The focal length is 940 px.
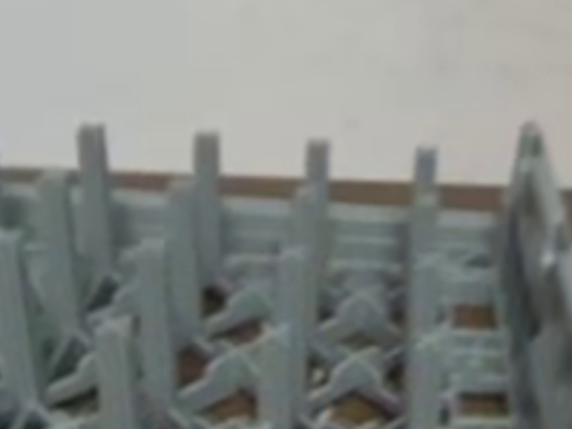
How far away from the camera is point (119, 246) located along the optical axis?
1.739 feet

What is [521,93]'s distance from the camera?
606mm

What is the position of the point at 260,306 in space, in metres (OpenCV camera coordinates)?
(-0.010, 0.045, 0.474)

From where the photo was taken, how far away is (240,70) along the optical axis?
61.1cm

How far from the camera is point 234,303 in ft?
1.54

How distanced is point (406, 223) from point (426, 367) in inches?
5.48

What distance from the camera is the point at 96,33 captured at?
60.7 cm

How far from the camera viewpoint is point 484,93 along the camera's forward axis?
0.61m

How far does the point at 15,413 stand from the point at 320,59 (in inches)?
11.51

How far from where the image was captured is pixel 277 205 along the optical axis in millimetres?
535

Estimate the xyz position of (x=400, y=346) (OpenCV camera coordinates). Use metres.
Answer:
(0.055, 0.063, 0.446)

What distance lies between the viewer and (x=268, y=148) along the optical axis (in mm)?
633

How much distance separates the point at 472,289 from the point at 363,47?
0.619 feet

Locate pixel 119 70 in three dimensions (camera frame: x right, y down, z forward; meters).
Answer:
(-0.098, -0.089, 0.616)

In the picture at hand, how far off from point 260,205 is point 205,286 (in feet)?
0.21

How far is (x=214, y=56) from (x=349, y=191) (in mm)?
119

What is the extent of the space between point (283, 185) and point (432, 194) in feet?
0.65

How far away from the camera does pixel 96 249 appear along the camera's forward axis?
49.9 cm
